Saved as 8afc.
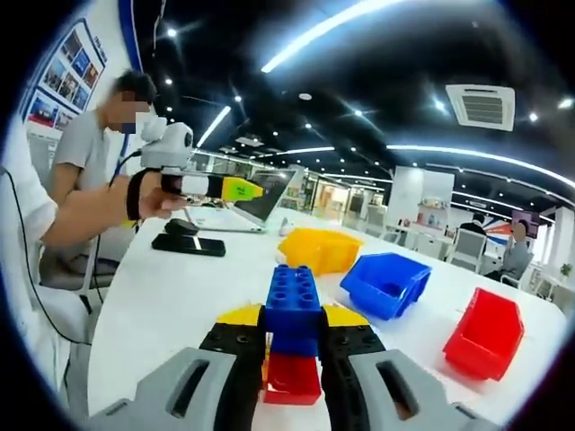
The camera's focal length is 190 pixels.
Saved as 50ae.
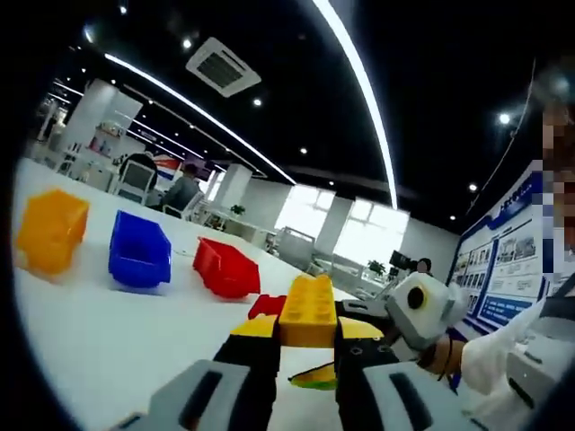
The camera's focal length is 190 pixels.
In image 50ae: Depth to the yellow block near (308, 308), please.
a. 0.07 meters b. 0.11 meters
b
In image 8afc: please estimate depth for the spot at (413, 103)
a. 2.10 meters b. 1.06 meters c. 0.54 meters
a
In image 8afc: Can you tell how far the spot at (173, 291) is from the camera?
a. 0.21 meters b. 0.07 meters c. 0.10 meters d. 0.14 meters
a
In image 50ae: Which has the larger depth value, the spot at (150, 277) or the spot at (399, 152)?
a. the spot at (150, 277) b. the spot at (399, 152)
b
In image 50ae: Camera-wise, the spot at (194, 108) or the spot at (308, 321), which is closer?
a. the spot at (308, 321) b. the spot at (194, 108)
a
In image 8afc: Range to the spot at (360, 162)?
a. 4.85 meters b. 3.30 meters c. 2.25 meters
a
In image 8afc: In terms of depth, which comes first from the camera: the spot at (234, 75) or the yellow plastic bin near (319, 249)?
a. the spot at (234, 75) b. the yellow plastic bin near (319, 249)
b
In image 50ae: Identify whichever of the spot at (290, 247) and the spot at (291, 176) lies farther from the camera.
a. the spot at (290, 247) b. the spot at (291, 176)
b
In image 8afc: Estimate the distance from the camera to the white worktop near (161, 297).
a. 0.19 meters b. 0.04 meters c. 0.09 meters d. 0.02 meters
a
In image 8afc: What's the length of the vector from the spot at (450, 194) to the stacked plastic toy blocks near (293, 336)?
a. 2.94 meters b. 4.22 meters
b
